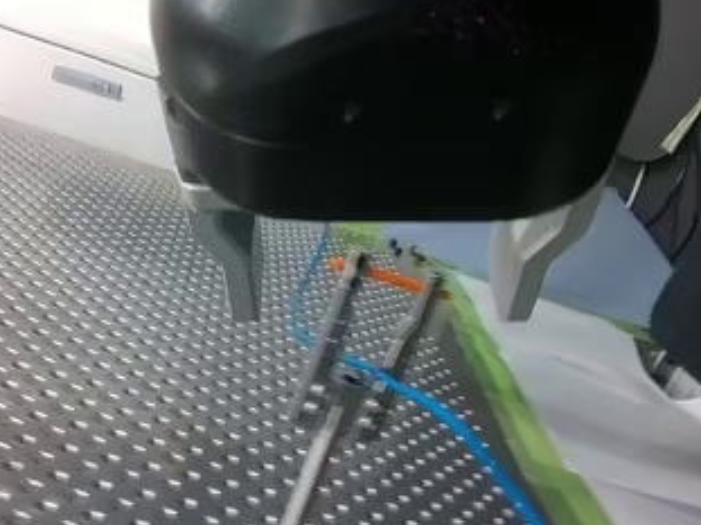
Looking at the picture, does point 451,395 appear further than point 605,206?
No

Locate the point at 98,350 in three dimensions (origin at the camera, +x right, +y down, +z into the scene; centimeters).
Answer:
(-15.4, 5.4, 41.2)

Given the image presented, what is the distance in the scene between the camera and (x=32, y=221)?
54.8 centimetres

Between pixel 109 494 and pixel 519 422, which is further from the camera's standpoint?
pixel 519 422

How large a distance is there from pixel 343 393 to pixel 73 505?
0.501 feet

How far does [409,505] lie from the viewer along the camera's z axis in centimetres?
38.2

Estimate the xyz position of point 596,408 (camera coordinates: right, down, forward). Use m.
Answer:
(0.224, 0.134, 0.632)

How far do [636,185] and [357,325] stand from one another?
98.7 centimetres

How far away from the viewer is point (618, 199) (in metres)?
1.373

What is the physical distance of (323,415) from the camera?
0.225 metres

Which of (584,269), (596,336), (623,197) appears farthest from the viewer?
(623,197)

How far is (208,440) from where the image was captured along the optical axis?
0.371 metres

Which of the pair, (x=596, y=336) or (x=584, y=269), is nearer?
(x=596, y=336)

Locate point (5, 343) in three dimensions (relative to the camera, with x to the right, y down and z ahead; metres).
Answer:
(-0.197, 0.046, 0.384)

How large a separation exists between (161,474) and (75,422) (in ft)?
0.180

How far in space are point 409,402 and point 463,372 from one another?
0.100 m

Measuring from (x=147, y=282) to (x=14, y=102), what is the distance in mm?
855

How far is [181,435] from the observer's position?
1.210ft

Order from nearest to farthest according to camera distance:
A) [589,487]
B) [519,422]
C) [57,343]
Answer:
[57,343]
[589,487]
[519,422]

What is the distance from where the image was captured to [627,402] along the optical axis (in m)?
0.694

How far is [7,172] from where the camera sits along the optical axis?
62.7cm

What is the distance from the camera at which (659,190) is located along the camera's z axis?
4.316ft

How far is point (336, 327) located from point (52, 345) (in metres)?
0.257
